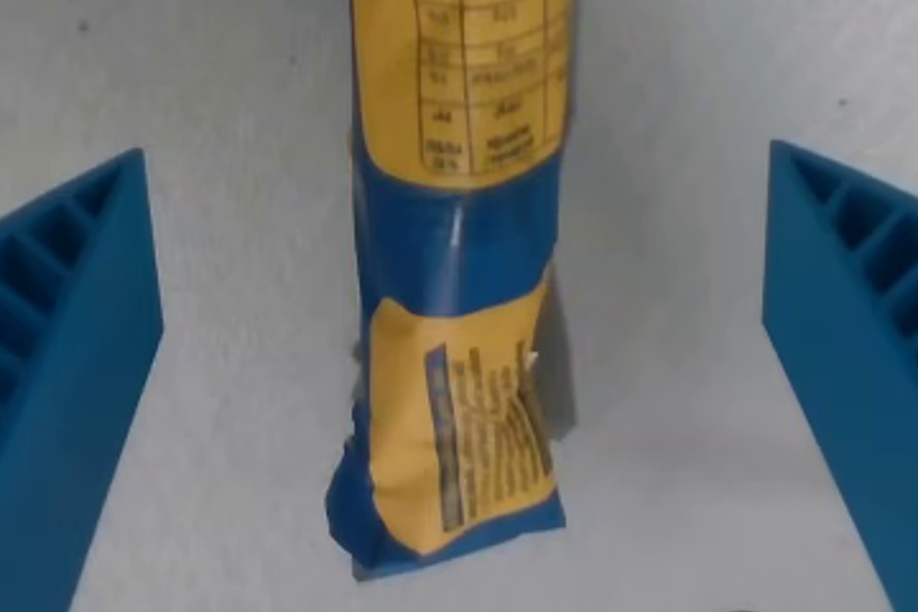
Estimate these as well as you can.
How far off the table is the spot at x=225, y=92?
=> 0.0 centimetres
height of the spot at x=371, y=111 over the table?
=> 2.9 centimetres
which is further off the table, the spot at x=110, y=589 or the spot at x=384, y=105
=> the spot at x=384, y=105
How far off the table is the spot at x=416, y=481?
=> 3.1 centimetres
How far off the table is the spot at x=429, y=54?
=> 3.5 centimetres
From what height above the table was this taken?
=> 23.4 centimetres
